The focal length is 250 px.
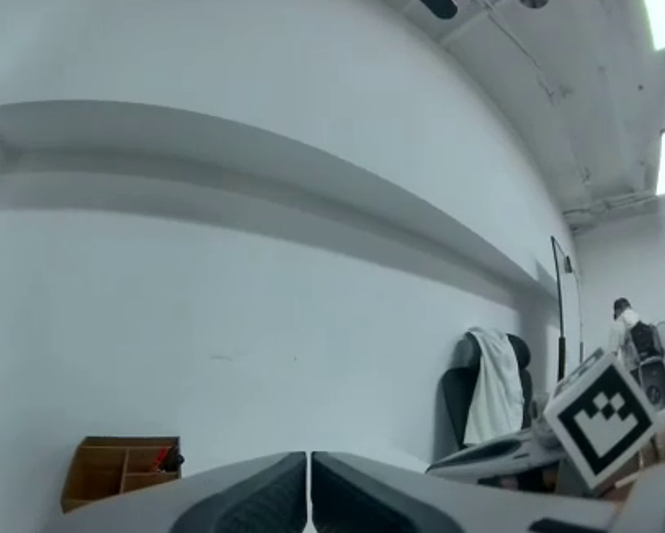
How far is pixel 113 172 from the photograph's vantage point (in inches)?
16.75

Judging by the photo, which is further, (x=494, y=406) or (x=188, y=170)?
(x=494, y=406)

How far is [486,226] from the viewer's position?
2.994ft

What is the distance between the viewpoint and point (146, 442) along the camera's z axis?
0.300m

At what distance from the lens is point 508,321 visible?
1301 mm

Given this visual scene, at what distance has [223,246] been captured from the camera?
20.50 inches

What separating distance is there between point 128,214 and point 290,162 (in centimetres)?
37.0

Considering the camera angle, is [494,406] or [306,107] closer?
[306,107]

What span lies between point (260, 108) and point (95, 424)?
698 mm

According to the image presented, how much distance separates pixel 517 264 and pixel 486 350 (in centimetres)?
52.4

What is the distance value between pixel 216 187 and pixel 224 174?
44 mm

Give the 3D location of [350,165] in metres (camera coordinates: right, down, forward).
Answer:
(0.044, -0.234, 0.579)

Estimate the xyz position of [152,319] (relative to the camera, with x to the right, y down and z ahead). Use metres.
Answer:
(-0.348, 0.089, 0.397)

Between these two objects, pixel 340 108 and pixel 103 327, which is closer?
pixel 103 327

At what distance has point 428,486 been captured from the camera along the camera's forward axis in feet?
0.192

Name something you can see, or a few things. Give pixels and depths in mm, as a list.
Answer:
- organizer [118, 471]: 225 mm

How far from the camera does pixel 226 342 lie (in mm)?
464

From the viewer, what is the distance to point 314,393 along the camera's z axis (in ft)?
1.764
